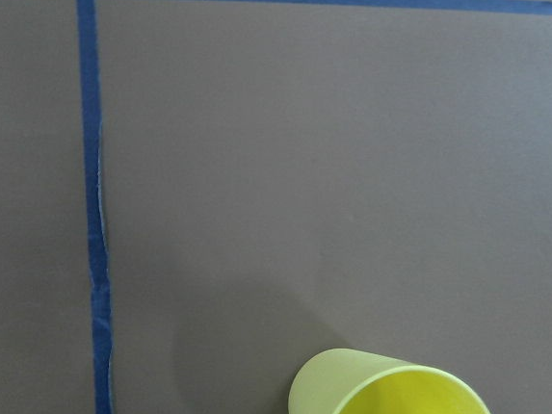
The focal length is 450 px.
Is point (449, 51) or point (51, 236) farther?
point (449, 51)

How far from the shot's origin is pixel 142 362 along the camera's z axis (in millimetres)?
229

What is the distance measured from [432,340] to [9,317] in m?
0.229

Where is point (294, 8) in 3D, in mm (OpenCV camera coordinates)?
(11, -118, 267)

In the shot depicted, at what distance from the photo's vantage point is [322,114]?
0.264 metres

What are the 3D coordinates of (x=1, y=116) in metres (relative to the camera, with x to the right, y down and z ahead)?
(-0.140, -0.046, 0.227)

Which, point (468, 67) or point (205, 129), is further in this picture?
point (468, 67)

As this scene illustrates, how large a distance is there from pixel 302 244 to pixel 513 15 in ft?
0.694

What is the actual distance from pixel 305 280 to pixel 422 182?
9.4cm

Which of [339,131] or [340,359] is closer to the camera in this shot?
[340,359]

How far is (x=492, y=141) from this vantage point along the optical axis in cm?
28.6

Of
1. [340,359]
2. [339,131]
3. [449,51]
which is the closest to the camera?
[340,359]

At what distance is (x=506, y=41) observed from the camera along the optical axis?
29.6cm

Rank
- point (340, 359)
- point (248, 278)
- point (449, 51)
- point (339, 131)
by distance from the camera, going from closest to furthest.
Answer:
point (340, 359)
point (248, 278)
point (339, 131)
point (449, 51)

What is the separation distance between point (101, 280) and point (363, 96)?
0.594 ft

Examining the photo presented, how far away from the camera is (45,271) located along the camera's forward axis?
8.81 inches

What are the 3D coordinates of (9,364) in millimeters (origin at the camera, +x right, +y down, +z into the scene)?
(-130, 77, 216)

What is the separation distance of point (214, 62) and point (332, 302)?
0.498 ft

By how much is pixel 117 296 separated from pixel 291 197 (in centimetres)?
10.7

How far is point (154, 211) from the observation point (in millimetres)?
238

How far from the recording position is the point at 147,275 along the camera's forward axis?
23.4 cm

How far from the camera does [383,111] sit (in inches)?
10.73

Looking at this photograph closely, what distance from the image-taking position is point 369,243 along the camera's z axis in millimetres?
262
